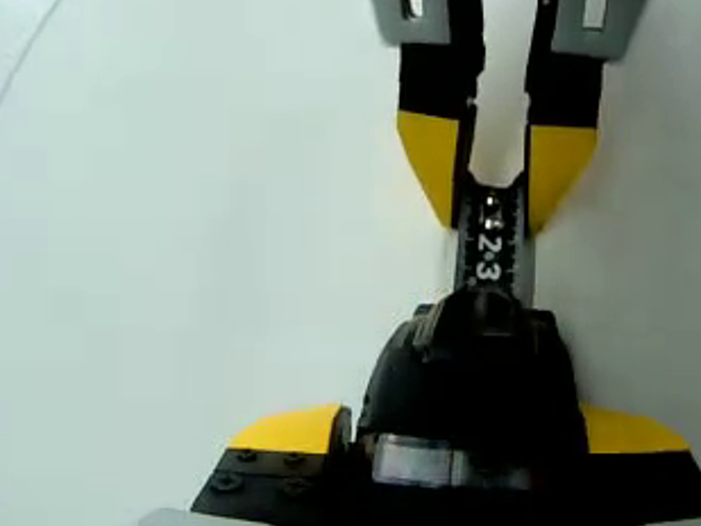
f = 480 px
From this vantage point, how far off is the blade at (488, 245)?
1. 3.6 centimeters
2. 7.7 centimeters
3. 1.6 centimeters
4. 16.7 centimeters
4. 16.7 centimeters
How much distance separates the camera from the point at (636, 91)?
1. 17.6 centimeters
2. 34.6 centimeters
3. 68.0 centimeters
1. 17.6 centimeters
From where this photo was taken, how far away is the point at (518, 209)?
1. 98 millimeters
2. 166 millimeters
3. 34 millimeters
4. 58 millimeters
2. 166 millimeters
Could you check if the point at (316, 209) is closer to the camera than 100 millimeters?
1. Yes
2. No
2. No
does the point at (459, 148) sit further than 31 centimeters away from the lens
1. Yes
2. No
2. No
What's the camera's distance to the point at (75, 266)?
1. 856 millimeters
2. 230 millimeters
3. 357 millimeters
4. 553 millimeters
2. 230 millimeters
